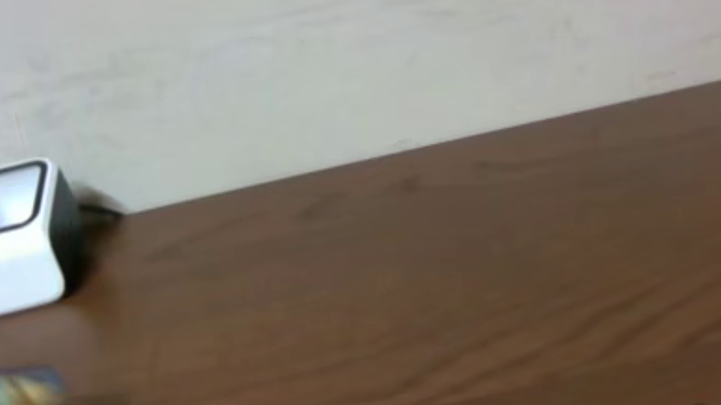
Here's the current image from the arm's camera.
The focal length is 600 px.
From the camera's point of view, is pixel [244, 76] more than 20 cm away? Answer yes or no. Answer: yes
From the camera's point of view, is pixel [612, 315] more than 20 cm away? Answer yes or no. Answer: yes
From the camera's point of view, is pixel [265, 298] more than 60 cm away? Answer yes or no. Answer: no
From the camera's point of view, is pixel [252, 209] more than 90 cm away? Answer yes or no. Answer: no
